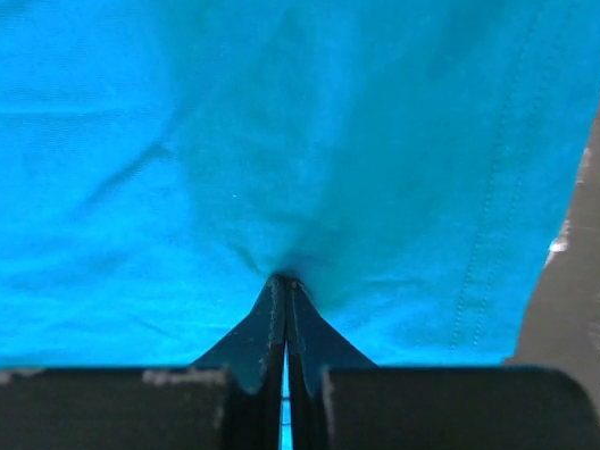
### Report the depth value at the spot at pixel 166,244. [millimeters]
Roughly 134 mm

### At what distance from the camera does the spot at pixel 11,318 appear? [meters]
Roughly 0.150 m

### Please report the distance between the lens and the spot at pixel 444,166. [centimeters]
Roughly 11.7 cm

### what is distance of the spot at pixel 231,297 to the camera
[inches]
Roughly 5.7 in

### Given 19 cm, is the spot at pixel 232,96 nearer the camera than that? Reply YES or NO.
YES

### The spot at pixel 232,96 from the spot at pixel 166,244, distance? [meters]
Roughly 0.051 m

